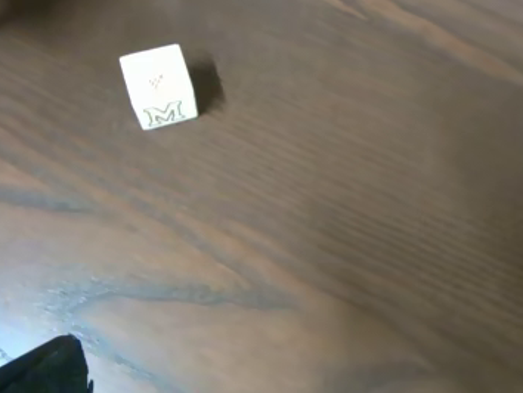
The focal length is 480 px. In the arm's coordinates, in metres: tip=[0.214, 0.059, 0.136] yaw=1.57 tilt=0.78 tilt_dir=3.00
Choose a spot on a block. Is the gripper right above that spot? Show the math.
Block: at (155, 70)
Spot straight below the gripper: (272, 367)
Gap right in the image ≈ -0.064 m
Gap up in the image ≈ 0.139 m
Image right, in the arm's axes = (cos(yaw), sin(yaw)) = (cos(1.57), sin(1.57)) = (0.001, 1.000)
Image up, in the arm's axes = (-sin(yaw), cos(yaw)) = (-1.000, 0.001)
Move = gap right × image right + gap up × image up = -0.064 × (0.001, 1.000) + 0.139 × (-1.000, 0.001) = (-0.139, -0.064) m
New position = tip + move = (0.214, 0.059) + (-0.139, -0.064) = (0.075, -0.005) m
Length of the move = √((-0.139)² + (-0.064)²) = 0.153 m
Lined up (within 0.02 m)? 0.153 ≥ 0.02, so no
